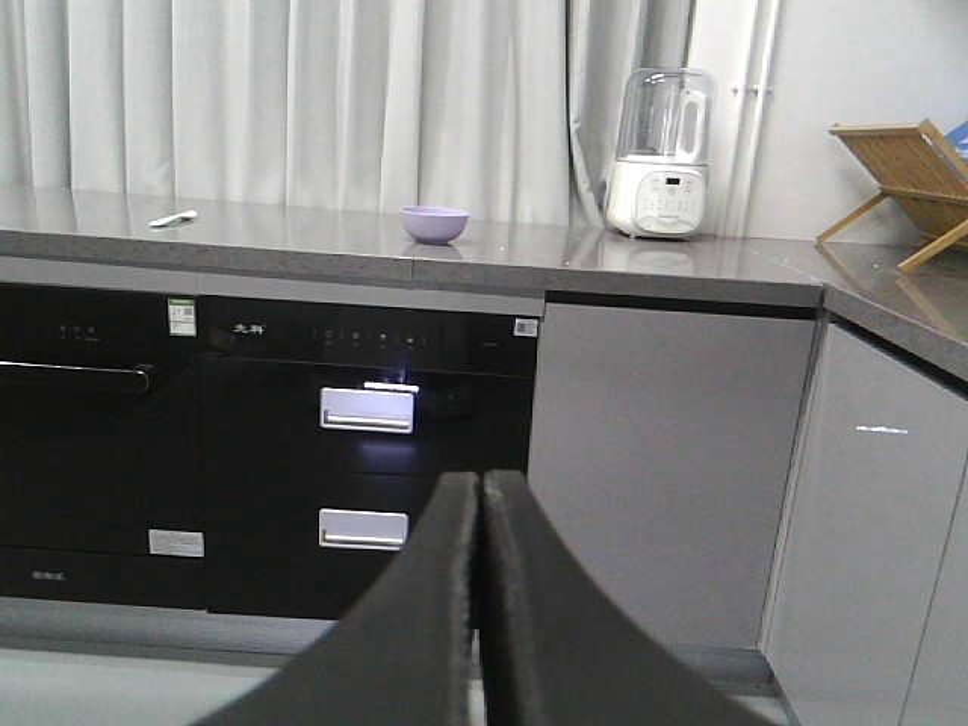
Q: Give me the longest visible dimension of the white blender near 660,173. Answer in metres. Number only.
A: 0.36
